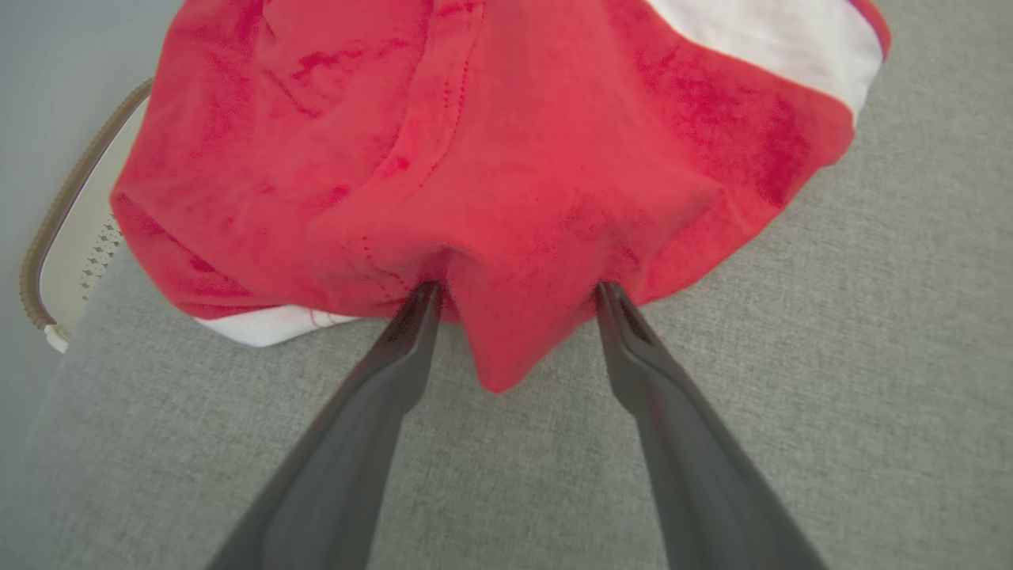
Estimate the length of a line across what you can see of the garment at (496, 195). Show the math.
Physical size ≈ 23.1 cm
Opposite edges: (112, 195), (794, 195)
Size in the image = 794 − 112 = 682 px
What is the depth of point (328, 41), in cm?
13.5
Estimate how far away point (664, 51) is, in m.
0.116
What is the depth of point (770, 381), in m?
0.121
